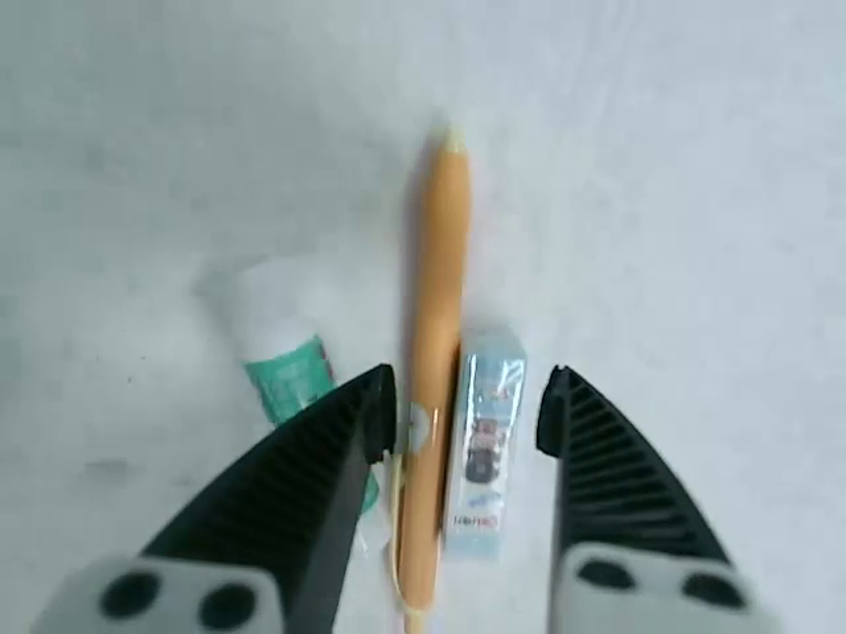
the blue-wrapped eraser length = 2.4 inches
the orange pen depth = 5.9 inches
dist the orange pen at pixel (435, 304) to the glue stick at pixel (284, 358) = 1.7 inches
breadth of the blue-wrapped eraser = 0.6 inches
